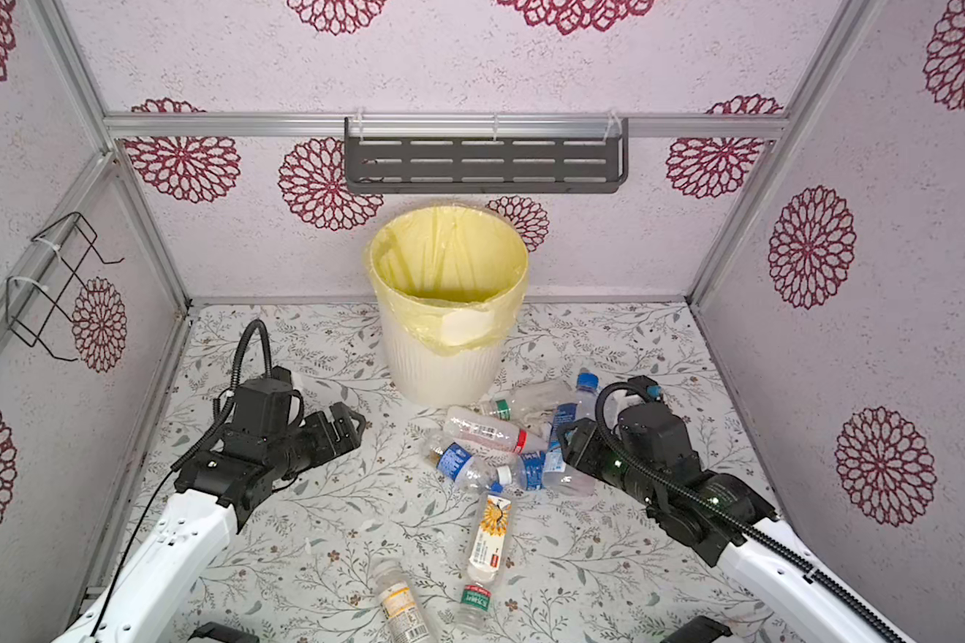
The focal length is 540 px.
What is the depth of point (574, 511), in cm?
92.0
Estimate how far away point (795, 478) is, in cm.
97.5
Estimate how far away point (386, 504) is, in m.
0.928
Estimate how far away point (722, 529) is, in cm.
51.4
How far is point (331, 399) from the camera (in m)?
1.066
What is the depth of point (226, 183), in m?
1.051
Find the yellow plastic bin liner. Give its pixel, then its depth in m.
(450, 277), 1.079 m
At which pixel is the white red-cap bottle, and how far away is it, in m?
(489, 427), 0.960 m
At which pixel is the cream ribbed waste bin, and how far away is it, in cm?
(449, 318), 82.6 cm
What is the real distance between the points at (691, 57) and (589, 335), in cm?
53.8
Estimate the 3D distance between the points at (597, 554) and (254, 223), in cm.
89.4
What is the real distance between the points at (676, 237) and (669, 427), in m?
0.734
